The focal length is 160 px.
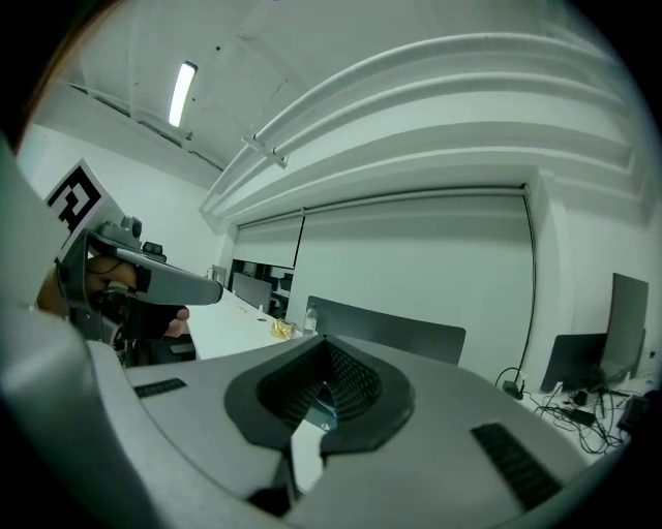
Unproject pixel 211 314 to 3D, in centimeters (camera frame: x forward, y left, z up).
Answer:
(83.9, 76.8, -34.3)

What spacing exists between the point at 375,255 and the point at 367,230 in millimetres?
205

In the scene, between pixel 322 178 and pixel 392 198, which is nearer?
pixel 392 198

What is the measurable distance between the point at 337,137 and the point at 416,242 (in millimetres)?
1020

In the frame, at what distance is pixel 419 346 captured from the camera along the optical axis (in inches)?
21.62

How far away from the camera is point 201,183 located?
2455 mm

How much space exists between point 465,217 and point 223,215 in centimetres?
342.9

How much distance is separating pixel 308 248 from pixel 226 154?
9.602 ft

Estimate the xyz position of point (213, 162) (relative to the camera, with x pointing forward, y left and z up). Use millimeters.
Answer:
(2554, 2506, 2133)

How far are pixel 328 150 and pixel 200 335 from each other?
147.4cm

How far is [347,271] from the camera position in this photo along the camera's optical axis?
114.5 centimetres

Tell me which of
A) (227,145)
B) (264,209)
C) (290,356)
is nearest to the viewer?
(290,356)

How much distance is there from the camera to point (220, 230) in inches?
103.07

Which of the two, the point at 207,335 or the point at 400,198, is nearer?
the point at 207,335

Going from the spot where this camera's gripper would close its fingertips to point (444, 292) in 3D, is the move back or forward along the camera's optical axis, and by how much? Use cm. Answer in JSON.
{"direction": "forward", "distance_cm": 63.9}

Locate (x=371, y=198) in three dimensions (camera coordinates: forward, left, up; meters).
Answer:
(1.115, -0.316, 0.478)

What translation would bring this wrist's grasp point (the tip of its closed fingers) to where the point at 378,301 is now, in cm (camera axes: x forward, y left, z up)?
(85.5, -31.4, -20.1)

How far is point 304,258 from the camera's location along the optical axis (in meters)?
1.431

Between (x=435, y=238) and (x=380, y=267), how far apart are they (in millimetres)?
394

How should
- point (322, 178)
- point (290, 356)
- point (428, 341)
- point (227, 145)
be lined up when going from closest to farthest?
point (290, 356)
point (428, 341)
point (322, 178)
point (227, 145)

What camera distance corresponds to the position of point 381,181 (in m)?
0.949

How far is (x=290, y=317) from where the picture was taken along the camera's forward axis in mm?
1389

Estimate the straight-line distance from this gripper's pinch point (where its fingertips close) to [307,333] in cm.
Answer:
77.8

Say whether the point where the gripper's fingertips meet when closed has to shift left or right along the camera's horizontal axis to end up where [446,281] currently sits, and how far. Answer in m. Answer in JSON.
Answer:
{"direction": "right", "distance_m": 0.655}

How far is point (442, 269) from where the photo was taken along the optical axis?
77.8 cm

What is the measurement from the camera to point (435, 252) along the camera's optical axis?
814mm

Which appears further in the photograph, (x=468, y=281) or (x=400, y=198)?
(x=400, y=198)
